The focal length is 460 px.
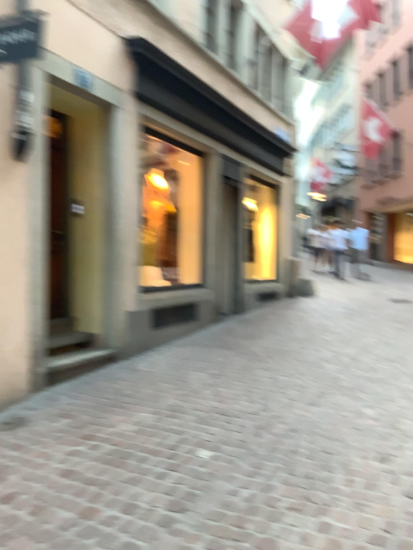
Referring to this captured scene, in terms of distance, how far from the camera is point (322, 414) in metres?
3.21

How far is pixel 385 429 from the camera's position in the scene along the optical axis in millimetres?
2939

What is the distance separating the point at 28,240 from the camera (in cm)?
397

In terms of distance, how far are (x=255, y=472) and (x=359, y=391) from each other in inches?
60.0

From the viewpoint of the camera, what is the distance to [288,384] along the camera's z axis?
3875mm

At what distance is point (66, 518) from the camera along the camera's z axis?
2.13 meters

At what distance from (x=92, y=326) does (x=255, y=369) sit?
181 cm

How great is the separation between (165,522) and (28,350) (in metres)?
2.36

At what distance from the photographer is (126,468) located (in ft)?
8.41

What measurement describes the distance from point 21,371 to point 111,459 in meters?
1.62

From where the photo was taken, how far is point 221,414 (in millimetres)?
3281

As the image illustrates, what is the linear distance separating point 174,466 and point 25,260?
2261 mm

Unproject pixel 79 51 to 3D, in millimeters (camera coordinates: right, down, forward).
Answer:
(-1240, -2142, 4547)

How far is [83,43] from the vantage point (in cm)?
461

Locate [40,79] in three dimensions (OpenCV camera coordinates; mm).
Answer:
(-1477, -1700, 4141)

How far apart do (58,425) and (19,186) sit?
1.96 metres

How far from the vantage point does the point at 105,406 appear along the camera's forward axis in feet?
11.5

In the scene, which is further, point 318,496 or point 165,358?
point 165,358

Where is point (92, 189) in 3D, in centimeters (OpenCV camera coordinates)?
(-120, -85, 490)
